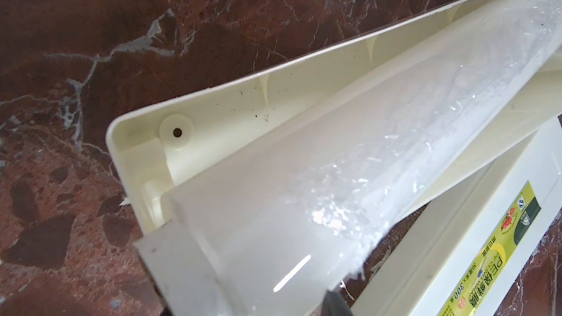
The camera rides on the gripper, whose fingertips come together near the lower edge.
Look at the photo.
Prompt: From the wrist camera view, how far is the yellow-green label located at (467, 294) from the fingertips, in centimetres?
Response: ~20.9 cm

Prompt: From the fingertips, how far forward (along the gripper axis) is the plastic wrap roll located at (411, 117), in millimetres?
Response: ~46 mm

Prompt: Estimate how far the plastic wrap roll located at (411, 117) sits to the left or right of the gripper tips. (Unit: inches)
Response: 2.3 in right

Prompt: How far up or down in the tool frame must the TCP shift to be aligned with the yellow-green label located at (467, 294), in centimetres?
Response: 11.2 cm down

